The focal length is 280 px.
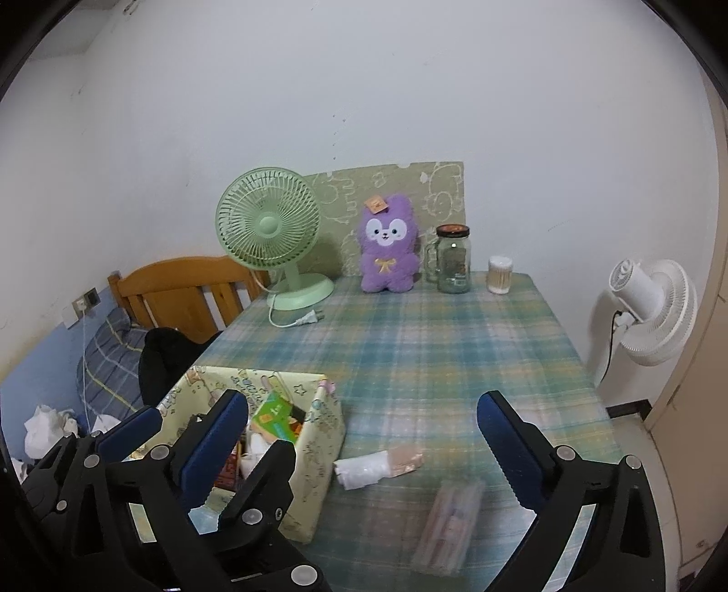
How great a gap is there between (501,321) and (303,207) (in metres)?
0.43

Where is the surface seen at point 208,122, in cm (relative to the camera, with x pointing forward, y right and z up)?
(57.4, -44.0, 54.7)

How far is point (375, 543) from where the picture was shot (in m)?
0.20

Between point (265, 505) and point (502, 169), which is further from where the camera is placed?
point (502, 169)

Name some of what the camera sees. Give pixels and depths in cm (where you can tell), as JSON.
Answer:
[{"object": "white rolled cloth", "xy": [364, 469], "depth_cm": 26.1}, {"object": "plaid tablecloth", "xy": [432, 345], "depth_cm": 45.2}, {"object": "purple plush", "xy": [389, 246], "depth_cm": 59.2}, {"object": "clear packet", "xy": [448, 523]}]

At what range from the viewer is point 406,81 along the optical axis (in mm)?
467

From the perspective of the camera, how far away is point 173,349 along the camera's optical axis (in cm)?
79.4

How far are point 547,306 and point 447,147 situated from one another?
0.41 m

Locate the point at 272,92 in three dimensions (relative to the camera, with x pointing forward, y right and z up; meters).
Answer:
(0.518, -0.226, 0.558)

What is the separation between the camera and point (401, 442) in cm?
30.2

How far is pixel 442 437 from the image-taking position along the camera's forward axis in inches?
11.75

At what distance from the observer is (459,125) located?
19.77 inches

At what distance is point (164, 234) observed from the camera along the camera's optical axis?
79.2cm

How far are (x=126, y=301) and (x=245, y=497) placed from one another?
1448 mm

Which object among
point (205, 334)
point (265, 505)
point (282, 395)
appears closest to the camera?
point (265, 505)

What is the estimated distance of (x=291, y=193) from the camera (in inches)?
19.26

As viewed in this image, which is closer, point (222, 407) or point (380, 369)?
point (222, 407)

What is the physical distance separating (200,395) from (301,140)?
60.0 cm
